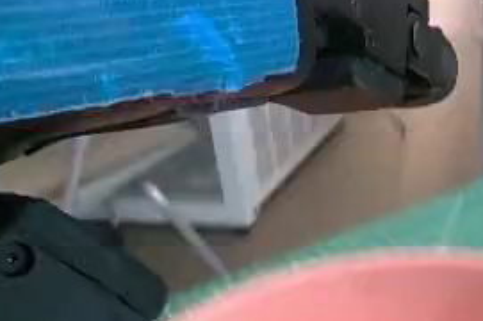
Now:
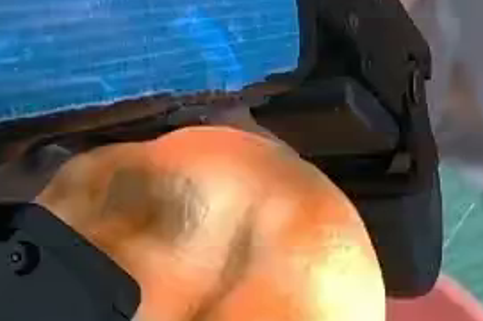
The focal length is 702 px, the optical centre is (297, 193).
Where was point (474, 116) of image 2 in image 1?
out of view
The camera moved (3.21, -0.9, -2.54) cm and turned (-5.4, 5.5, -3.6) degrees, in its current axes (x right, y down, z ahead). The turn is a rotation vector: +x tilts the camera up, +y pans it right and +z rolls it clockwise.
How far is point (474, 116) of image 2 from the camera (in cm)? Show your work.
Match in image 1: out of view, so can't triangulate
Depth by eye ≈ 105.7 cm
